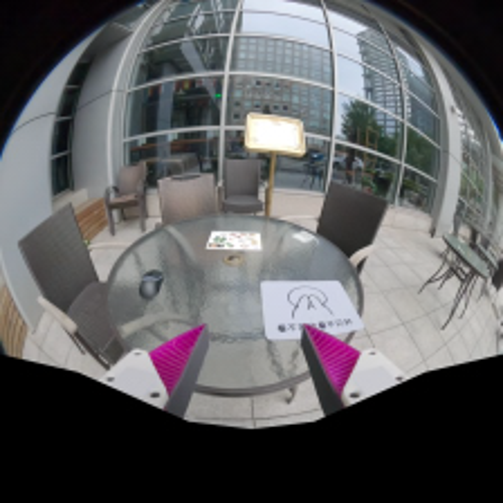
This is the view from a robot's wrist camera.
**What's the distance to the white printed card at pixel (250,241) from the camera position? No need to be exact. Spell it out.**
Eighty-two centimetres.

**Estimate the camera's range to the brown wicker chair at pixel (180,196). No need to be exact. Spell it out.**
One hundred fifty-one centimetres.

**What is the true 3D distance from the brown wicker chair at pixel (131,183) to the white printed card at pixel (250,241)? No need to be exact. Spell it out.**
Two hundred eighty centimetres.

